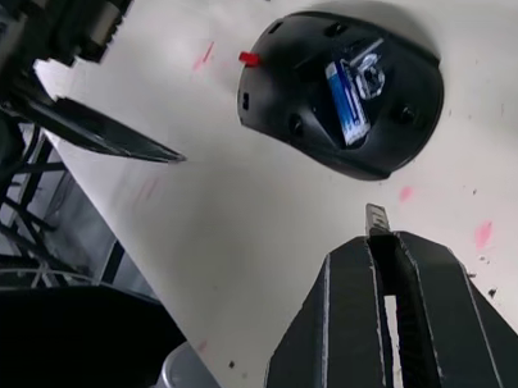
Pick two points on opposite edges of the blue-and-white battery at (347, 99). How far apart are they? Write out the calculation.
Physical size: about 3.2 cm
Edge pixels: (336, 60), (358, 138)
Apparent size = sqrt((358 - 336)^2 + (138 - 60)^2) = 81 px
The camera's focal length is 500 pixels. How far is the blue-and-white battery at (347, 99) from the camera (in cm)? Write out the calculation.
Distance = focal length * physical size / apparent size = 500 * 3.2 / 81 = 19.8 cm
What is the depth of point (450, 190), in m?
0.183
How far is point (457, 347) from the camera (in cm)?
6.5
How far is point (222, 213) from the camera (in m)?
0.261
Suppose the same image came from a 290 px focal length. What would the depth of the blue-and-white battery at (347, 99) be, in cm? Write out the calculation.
Distance = focal length * physical size / apparent size = 290 * 3.2 / 81 = 11.5 cm
